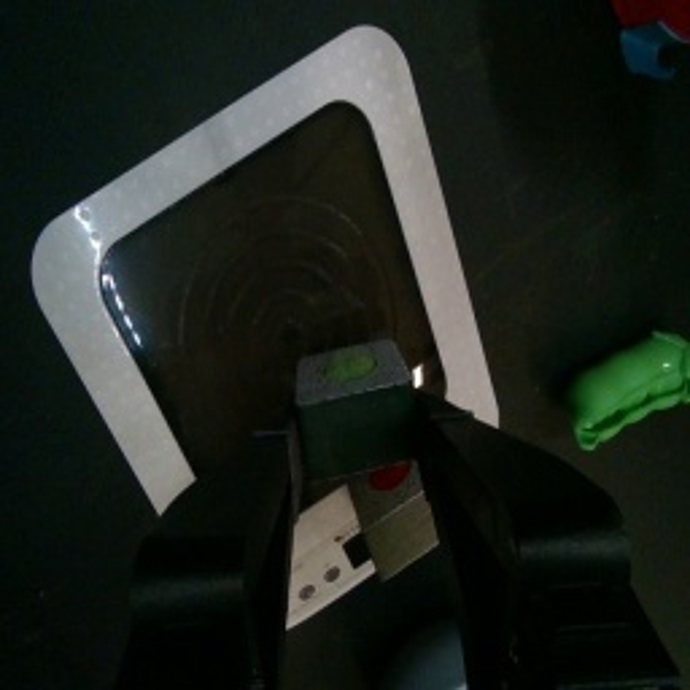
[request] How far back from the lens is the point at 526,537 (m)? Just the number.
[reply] 0.073
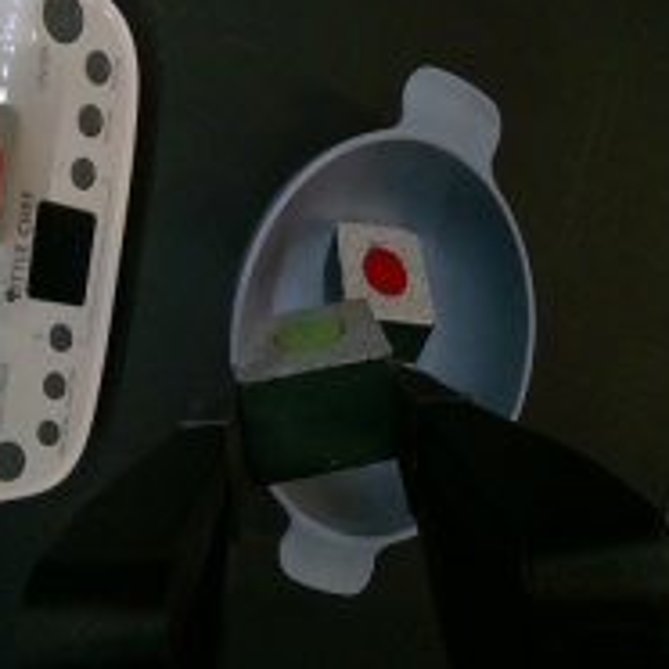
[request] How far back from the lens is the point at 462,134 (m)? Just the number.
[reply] 0.201
